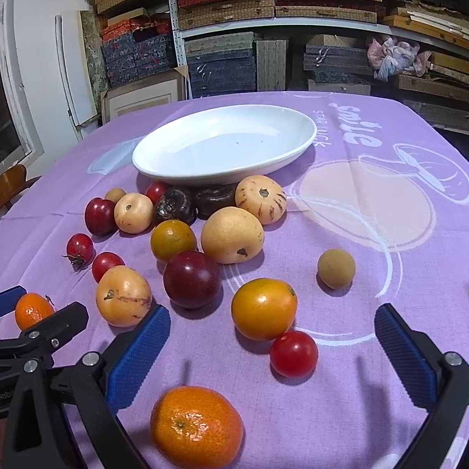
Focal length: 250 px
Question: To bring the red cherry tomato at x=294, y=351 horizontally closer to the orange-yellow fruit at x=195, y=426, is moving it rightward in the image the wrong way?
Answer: yes

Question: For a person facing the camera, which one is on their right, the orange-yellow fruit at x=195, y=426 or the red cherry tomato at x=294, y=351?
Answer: the orange-yellow fruit

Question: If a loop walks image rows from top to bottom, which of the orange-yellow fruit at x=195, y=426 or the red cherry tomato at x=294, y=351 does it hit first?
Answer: the red cherry tomato

